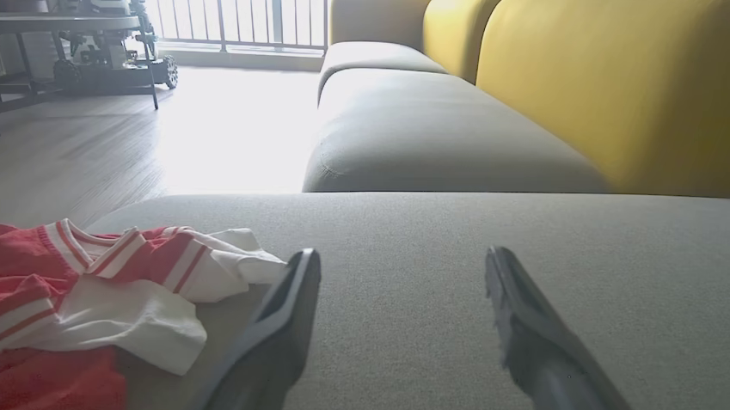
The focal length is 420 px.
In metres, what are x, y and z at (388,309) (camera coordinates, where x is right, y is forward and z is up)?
(0.018, 0.324, -0.080)

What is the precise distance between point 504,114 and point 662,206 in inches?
21.05

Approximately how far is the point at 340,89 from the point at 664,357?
1093mm

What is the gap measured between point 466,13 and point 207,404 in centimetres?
180.6

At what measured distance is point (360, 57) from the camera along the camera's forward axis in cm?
179.0

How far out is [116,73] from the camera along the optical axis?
93.84 inches

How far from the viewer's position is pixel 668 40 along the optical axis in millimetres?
637

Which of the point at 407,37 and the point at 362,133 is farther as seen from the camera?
the point at 407,37

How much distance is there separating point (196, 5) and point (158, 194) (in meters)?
2.554

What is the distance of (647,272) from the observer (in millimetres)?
368

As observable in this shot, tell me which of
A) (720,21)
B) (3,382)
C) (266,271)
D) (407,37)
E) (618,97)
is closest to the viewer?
(3,382)

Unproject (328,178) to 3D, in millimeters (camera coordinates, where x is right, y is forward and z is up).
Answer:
(-63, 719, 46)

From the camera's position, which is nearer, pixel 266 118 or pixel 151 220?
pixel 151 220

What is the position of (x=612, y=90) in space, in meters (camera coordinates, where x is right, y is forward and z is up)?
(0.470, 0.759, 0.218)

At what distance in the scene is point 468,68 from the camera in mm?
1630

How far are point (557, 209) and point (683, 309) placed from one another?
0.184 metres

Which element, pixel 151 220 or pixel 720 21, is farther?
pixel 720 21

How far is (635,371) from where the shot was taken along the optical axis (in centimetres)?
27.2

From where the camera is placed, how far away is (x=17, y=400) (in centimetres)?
23.8

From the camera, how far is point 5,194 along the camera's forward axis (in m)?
1.291

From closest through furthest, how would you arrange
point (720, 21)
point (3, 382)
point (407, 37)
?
point (3, 382)
point (720, 21)
point (407, 37)

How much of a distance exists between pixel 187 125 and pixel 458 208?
1.772m

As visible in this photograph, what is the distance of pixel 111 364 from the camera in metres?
0.260
